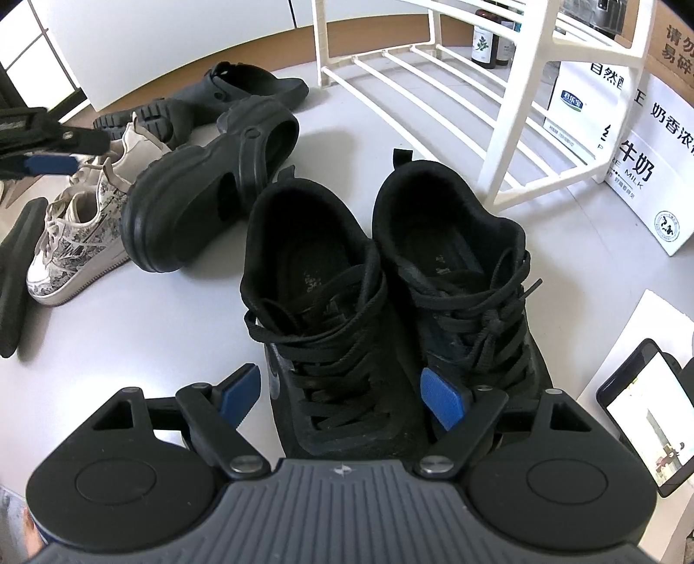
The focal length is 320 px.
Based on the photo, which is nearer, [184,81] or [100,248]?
[100,248]

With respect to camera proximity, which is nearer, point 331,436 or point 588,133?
point 331,436

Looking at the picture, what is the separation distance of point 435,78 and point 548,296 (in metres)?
0.42

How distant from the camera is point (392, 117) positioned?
1.327 feet

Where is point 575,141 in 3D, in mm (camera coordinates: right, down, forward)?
(326, -216, 331)

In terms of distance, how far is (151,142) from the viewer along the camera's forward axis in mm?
357

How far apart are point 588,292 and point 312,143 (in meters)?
0.38

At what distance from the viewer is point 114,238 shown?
0.31 m

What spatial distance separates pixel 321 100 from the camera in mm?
445

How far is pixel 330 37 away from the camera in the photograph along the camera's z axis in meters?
0.49

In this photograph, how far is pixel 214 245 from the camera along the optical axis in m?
0.33

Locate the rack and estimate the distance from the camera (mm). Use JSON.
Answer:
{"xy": [515, 129], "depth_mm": 187}

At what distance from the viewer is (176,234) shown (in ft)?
0.85

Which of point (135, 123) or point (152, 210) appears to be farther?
point (135, 123)

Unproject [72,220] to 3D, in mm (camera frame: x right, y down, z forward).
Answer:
(-327, -87, 274)

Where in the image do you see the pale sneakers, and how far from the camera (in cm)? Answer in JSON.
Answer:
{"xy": [73, 242], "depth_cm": 28.0}

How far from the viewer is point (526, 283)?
0.27 meters

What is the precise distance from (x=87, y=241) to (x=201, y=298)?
0.576 feet

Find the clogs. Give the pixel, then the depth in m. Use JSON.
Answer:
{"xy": [208, 195], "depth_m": 0.269}

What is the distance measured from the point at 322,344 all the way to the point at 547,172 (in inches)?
12.25
